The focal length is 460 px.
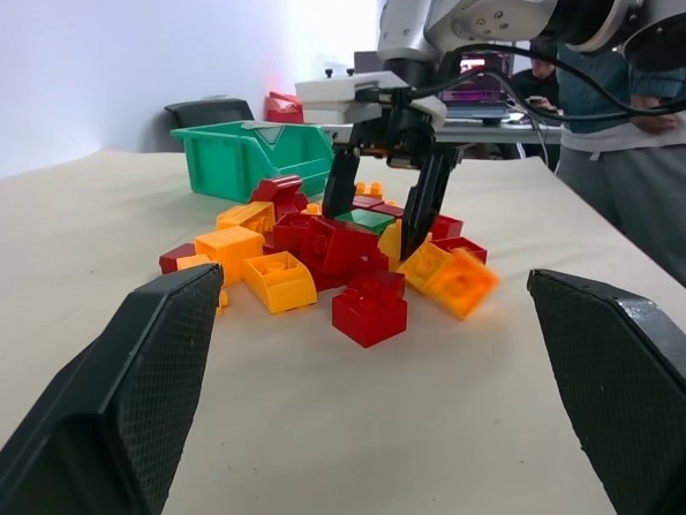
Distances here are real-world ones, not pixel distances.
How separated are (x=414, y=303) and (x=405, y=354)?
0.185 feet

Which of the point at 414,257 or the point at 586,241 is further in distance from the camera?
the point at 586,241

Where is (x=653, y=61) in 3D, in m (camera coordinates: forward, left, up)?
(0.302, -0.210, 0.133)

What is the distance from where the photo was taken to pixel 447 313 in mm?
287

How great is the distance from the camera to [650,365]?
6.4cm

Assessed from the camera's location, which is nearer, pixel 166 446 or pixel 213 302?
pixel 166 446

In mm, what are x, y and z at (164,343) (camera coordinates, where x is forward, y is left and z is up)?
(70, 28, -13)

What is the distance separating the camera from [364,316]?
0.823 feet

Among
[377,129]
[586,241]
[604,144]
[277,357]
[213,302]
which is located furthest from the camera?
[604,144]

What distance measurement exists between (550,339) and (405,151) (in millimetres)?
239

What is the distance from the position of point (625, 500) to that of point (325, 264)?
0.244 m

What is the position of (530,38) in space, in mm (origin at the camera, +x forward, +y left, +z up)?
(303, -127, 148)

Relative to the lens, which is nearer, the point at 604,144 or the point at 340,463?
the point at 340,463

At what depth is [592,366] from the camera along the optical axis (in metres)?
0.078

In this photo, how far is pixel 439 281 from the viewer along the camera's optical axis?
291 millimetres

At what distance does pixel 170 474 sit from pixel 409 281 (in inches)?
9.93

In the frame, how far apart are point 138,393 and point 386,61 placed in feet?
1.009

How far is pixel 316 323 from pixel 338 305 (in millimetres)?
22

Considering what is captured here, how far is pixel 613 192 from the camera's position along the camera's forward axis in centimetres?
99.7

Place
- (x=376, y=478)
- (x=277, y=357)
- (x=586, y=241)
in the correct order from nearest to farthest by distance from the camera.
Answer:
(x=376, y=478), (x=277, y=357), (x=586, y=241)

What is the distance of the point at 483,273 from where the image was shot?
0.919ft

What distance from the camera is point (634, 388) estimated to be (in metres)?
0.067

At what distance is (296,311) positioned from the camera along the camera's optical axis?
11.50 inches
